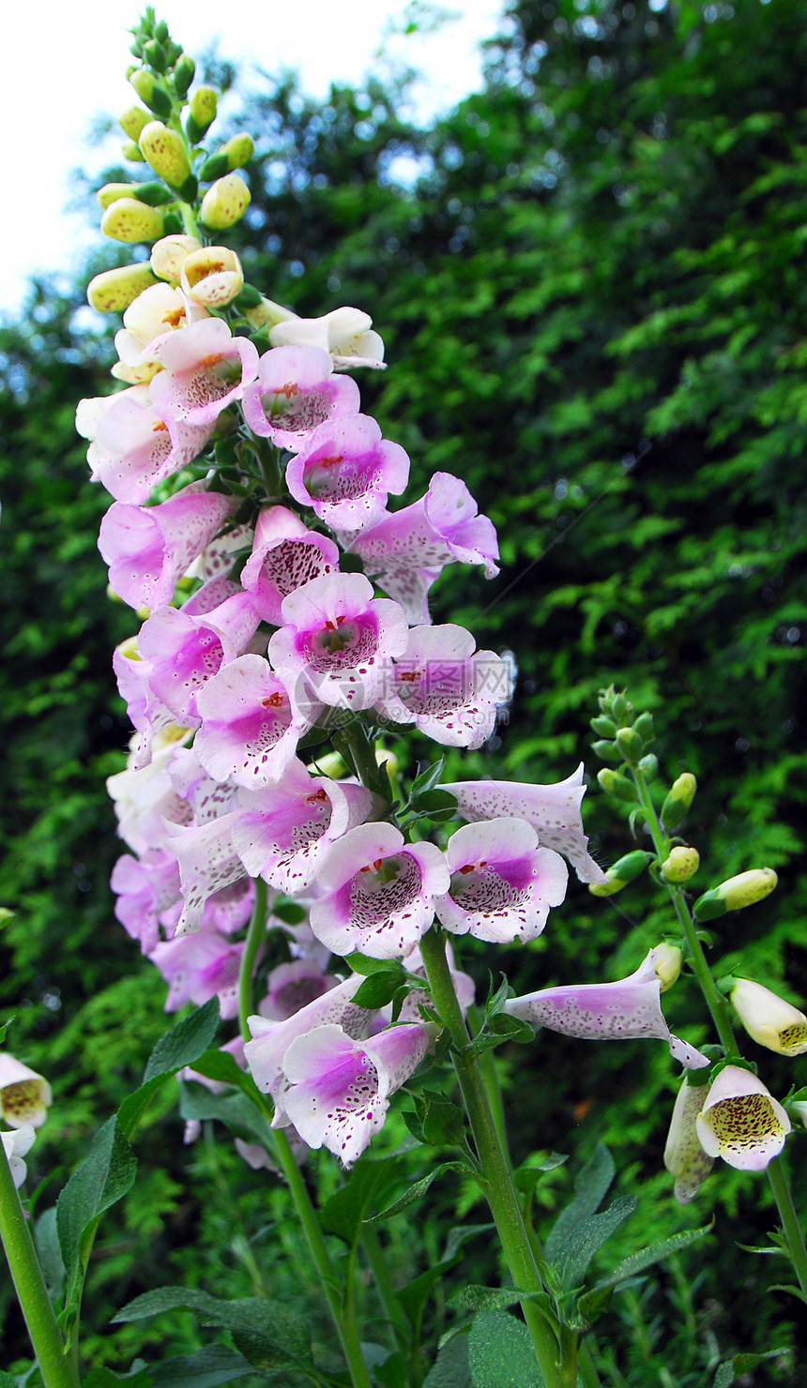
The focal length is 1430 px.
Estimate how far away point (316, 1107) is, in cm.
34.4
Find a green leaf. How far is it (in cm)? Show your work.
Pixel: (242, 1319)
Endpoints: (136, 1297), (310, 1347)
Size in pixels = √((310 − 136)² + (1347 − 1297)²) = 181 px
Physical size ≈ 5.1 cm
Distance = focal length × physical size ÷ size in pixels = 1430 × 5.1 ÷ 181 = 40.3 cm
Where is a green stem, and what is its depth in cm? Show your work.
Pixel: (686, 922)
Endpoints: (633, 766), (731, 1052)
Size in pixels = √((731 − 633)² + (1052 − 766)²) = 302 px
Physical size ≈ 8.1 cm
Distance = focal length × physical size ÷ size in pixels = 1430 × 8.1 ÷ 302 = 38.4 cm
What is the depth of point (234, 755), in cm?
34.9
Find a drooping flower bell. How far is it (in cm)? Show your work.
Pixel: (607, 1012)
Endpoints: (511, 998), (708, 1057)
Size in pixels = √((708 − 511)² + (1057 − 998)²) = 206 px
Physical size ≈ 5.2 cm
Distance = focal length × physical size ÷ size in pixels = 1430 × 5.2 ÷ 206 = 36.1 cm
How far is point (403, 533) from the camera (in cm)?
37.9
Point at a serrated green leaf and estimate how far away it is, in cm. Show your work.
Pixel: (92, 1196)
Endpoints: (68, 1301), (117, 1122)
Size in pixels = √((117 − 68)² + (1301 − 1122)²) = 186 px
Physical size ≈ 5.1 cm
Distance = focal length × physical size ÷ size in pixels = 1430 × 5.1 ÷ 186 = 39.2 cm
